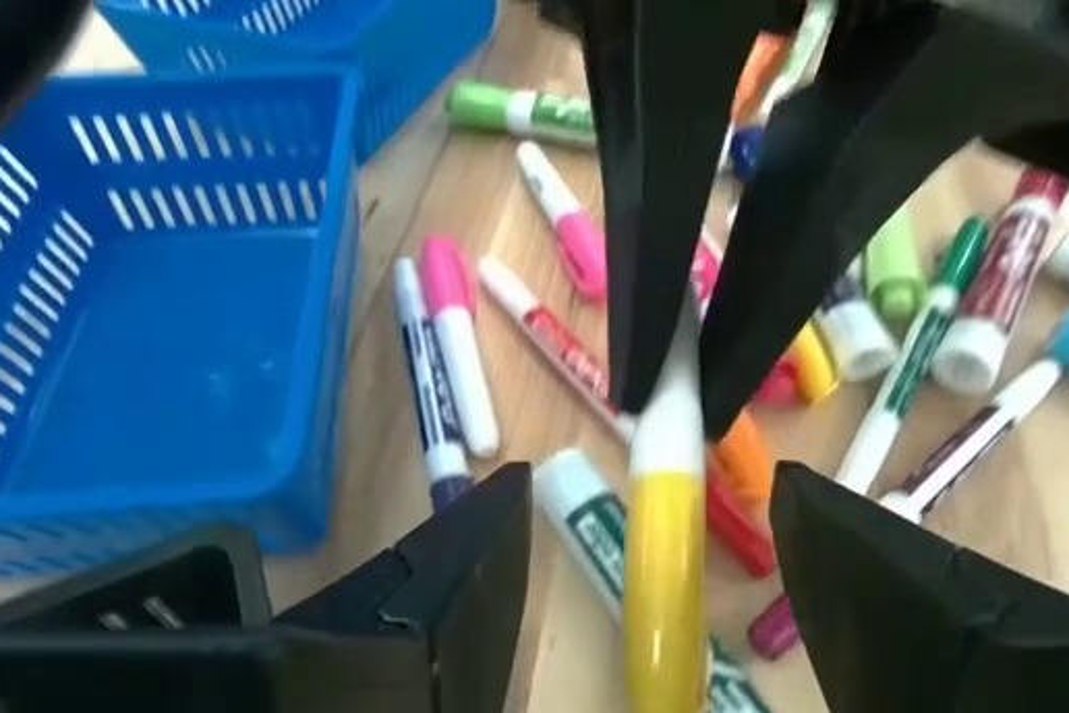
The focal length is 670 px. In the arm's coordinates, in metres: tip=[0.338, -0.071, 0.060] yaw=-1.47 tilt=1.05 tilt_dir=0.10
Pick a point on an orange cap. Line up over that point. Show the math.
Orange cap: at (740, 452)
Going straight down, the gripper lands at: (656, 496)
Offset right in the picture ≈ 0.030 m
Offset up in the picture ≈ 0.049 m
Picture right, in the arm's axes = (cos(yaw), sin(yaw)) = (cos(-1.47), sin(-1.47)) = (0.101, -0.995)
Picture up, in the arm's axes = (-sin(yaw), cos(yaw)) = (0.995, 0.101)
Move = offset right · picture right + offset up · picture up = 0.030 · (0.101, -0.995) + 0.049 · (0.995, 0.101) = (0.052, -0.025) m
Target = tip + move = (0.338, -0.071) + (0.052, -0.025) = (0.390, -0.096) m
Distance to move = √(0.052² + (-0.025)²) = 0.058 m
Lined up before moving (within 0.02 m)? 0.058 ≥ 0.02, so no
